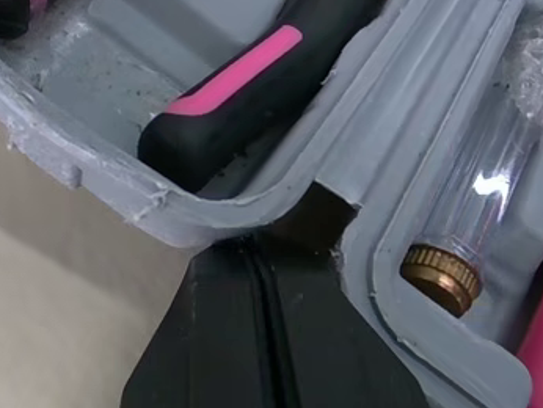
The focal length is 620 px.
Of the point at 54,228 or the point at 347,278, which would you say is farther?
the point at 54,228

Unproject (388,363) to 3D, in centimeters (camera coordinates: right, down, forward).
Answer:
(1.2, 1.6, 6.6)

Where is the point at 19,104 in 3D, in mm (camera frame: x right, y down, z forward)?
(-31, -12, 72)

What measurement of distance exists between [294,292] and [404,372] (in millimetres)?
15

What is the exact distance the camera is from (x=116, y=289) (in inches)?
4.25

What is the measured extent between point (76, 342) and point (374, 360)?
5.8 centimetres

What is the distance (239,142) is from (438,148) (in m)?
0.03

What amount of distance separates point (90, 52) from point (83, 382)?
57 mm

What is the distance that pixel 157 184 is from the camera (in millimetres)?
75

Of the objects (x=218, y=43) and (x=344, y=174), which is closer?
(x=344, y=174)

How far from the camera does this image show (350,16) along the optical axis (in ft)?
0.36

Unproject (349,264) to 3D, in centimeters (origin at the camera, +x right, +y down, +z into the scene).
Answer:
(1.0, 0.8, 8.5)

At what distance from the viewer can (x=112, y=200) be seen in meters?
0.08

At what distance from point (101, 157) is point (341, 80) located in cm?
3.9

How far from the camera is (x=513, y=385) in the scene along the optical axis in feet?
0.29

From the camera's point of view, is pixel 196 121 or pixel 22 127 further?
pixel 196 121

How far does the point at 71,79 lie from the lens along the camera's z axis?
0.10 m

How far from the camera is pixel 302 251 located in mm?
77

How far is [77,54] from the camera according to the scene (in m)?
0.11

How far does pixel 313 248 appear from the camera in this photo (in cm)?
8.0

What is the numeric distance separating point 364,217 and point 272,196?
15mm
